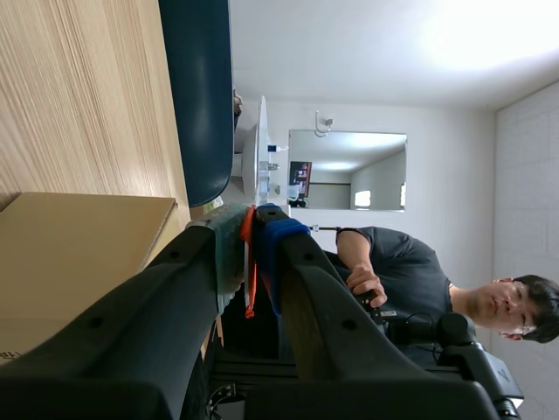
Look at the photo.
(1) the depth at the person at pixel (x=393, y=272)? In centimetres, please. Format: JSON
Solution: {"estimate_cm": 110.9}
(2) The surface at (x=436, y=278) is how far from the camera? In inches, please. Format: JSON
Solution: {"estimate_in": 44.2}
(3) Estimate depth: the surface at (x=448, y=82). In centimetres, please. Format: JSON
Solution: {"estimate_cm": 223.9}
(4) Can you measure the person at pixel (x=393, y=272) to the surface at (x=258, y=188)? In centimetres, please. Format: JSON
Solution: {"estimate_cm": 151.6}
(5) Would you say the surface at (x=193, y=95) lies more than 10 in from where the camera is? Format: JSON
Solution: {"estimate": true}
